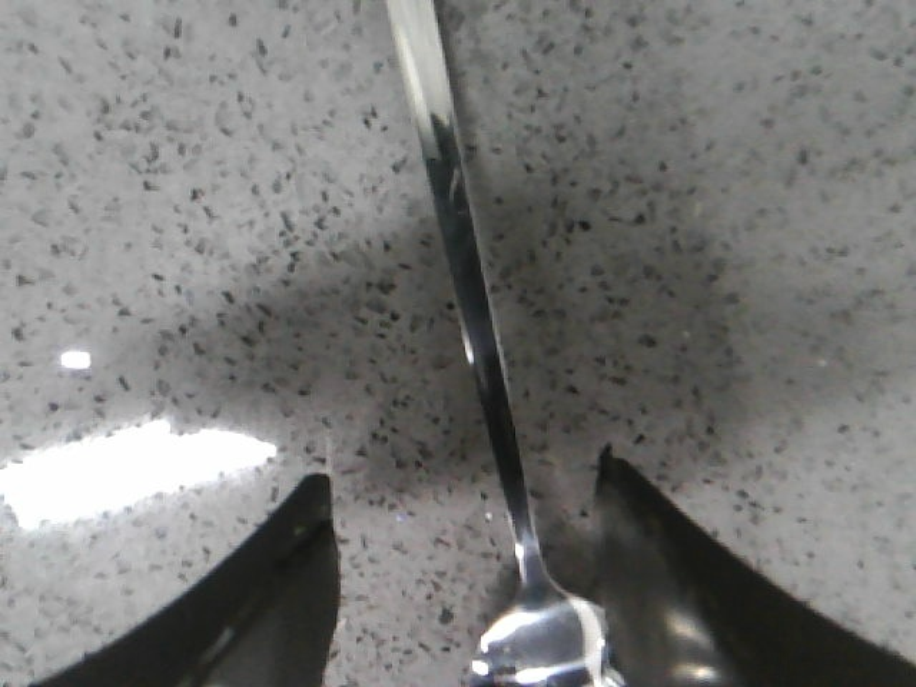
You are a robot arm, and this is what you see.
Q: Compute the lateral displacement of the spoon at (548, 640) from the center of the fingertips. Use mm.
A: right: 18mm
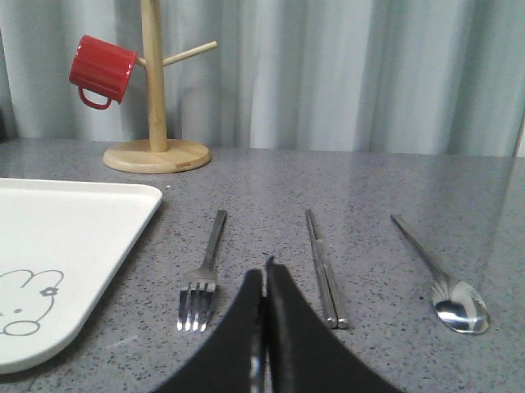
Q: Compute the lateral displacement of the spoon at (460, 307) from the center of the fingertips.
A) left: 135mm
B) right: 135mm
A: B
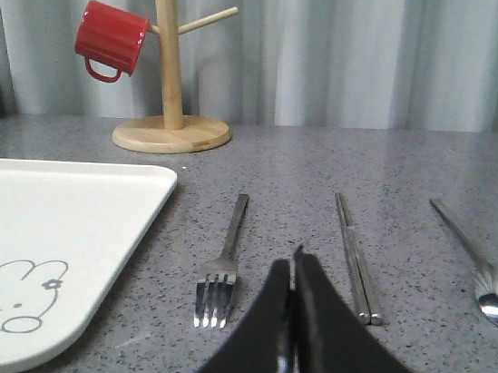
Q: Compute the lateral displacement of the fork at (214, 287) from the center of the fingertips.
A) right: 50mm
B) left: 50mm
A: B
